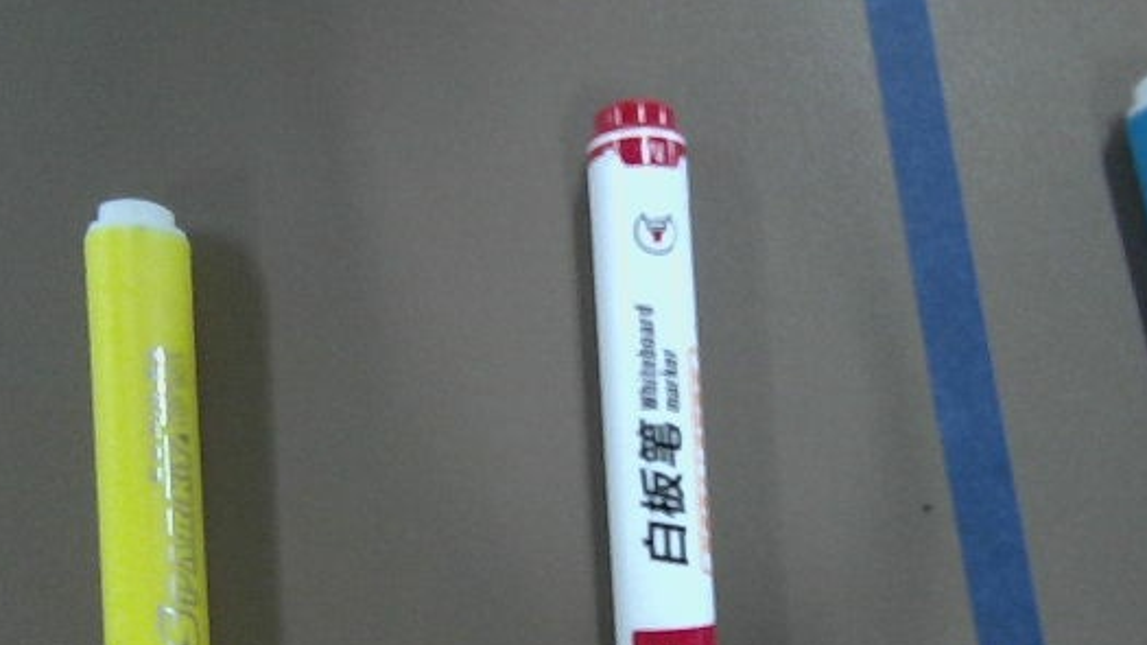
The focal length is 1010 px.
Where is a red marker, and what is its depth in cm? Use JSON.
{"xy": [641, 224], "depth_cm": 15.2}
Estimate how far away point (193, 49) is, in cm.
17.4
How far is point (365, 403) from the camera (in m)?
0.167
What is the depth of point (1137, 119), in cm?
15.7
